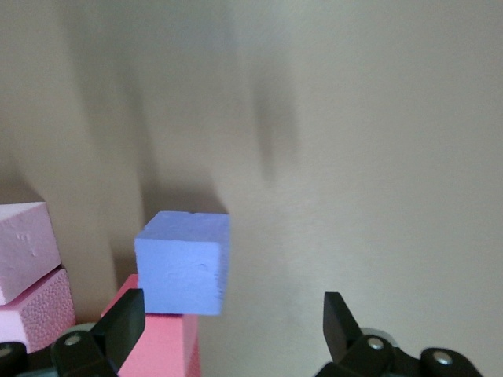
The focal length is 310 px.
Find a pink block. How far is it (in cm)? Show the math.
Pixel: (28, 249)
Opposite edges: (30, 203), (30, 285)
Span in the image = 285 - 203 = 82 px
True span ≈ 6.7 cm
Distance from the camera = focal length × true span / span in the image = 310 × 6.7 / 82 = 25.3 cm
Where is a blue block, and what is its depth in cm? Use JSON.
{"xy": [182, 247], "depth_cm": 18.8}
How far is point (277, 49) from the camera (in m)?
0.227
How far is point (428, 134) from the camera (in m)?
0.243
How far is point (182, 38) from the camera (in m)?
0.225
